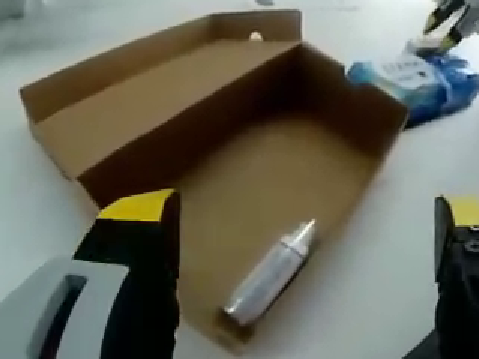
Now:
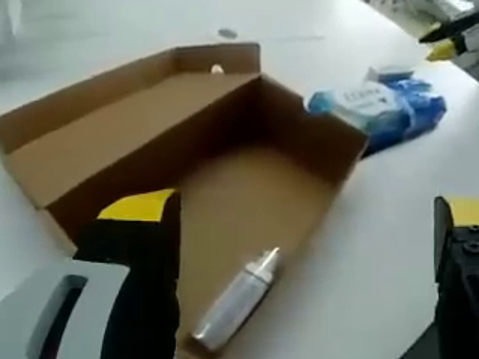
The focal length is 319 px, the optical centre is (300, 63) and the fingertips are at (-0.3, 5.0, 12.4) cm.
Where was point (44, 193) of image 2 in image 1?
[75, 163]
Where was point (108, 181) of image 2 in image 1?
[144, 150]
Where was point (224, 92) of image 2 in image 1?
[263, 59]
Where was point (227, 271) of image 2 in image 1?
[262, 243]
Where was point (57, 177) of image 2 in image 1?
[88, 147]
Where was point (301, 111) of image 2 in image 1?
[341, 81]
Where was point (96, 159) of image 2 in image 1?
[130, 129]
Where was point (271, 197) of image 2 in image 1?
[309, 168]
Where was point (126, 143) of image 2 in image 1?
[162, 112]
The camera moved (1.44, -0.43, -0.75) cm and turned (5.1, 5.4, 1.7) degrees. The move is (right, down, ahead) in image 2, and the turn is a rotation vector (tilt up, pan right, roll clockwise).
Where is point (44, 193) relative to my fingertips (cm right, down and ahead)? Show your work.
In image 1: (75, 163)
Lens distortion: too large to triangulate
Depth ≈ 16.5 cm
Right of the camera ≈ -19.1 cm
Down from the camera ≈ 9.6 cm
Offset = (right, down, depth) - fingertips = (-19.1, 9.6, 16.5) - (-0.3, 5.0, 12.4) = (-18.8, 4.6, 4.1) cm
Between the fingers? no
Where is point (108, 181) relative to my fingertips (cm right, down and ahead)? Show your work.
In image 1: (144, 150)
Lens distortion: too large to triangulate
Depth ≈ 20.9 cm
Right of the camera ≈ -15.3 cm
Down from the camera ≈ 9.4 cm
Offset = (right, down, depth) - fingertips = (-15.3, 9.4, 20.9) - (-0.3, 5.0, 12.4) = (-15.0, 4.4, 8.5) cm
Between the fingers? no
